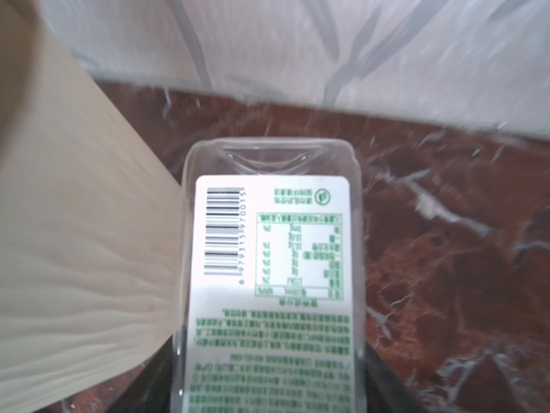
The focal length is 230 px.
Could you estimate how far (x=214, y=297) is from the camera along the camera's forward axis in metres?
0.07

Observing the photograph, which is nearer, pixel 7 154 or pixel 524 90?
pixel 7 154

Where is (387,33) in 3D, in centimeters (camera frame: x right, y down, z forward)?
(11.4, -16.6, 24.6)

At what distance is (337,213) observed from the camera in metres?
0.08

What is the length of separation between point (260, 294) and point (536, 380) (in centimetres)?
25.6

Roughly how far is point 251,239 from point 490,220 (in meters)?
0.27

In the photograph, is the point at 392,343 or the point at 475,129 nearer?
the point at 392,343

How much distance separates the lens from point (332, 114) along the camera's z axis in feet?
1.02

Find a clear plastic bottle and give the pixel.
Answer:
[273, 250]

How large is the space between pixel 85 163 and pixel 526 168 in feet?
1.24

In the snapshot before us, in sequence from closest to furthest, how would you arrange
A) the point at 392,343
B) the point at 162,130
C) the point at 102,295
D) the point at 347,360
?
1. the point at 347,360
2. the point at 102,295
3. the point at 392,343
4. the point at 162,130

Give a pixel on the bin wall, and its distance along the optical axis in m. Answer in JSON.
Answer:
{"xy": [47, 250], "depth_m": 0.102}

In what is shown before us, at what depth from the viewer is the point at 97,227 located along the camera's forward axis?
0.12 m

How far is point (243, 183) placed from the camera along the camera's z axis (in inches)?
3.11

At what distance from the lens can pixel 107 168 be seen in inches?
5.12

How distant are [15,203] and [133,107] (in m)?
0.35

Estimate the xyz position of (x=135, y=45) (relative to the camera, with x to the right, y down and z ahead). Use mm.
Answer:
(-226, -242, 363)

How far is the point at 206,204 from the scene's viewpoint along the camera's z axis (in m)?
0.08

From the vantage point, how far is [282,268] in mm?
74
